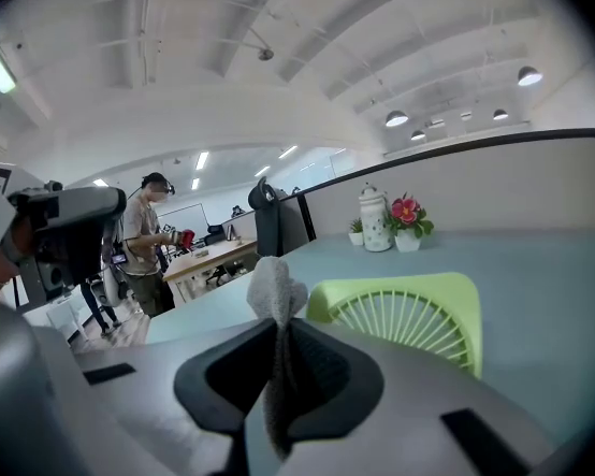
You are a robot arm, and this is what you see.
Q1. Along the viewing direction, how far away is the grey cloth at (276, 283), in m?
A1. 0.11m.

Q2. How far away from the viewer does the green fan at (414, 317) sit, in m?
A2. 0.09m.

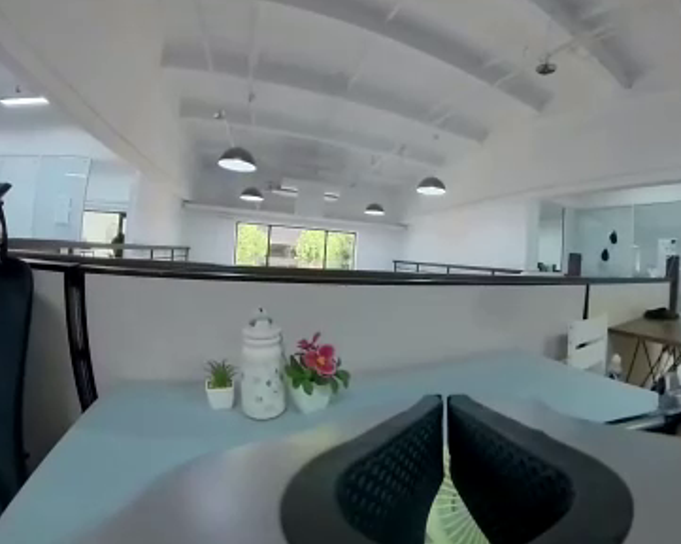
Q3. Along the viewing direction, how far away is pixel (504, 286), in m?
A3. 0.88m.

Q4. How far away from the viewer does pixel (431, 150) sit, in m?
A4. 5.51m.

